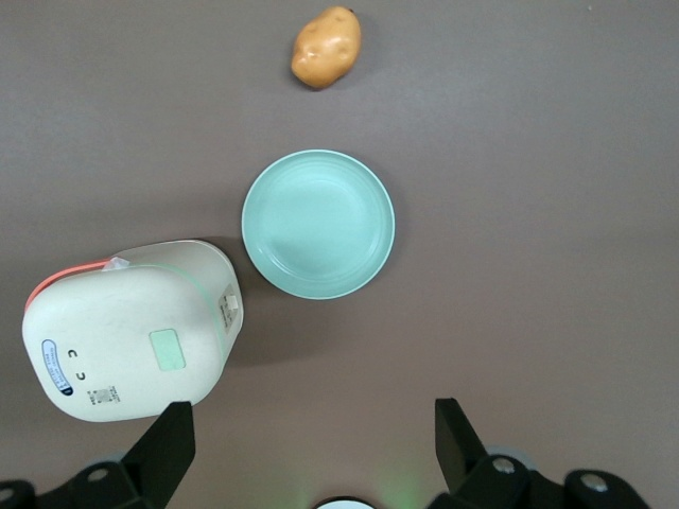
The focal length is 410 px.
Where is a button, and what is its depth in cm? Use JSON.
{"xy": [163, 339], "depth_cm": 39.9}
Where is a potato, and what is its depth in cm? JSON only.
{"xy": [326, 52], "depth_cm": 45.5}
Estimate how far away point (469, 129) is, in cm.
52.9
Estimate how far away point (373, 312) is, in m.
0.595
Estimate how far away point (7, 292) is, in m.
0.580
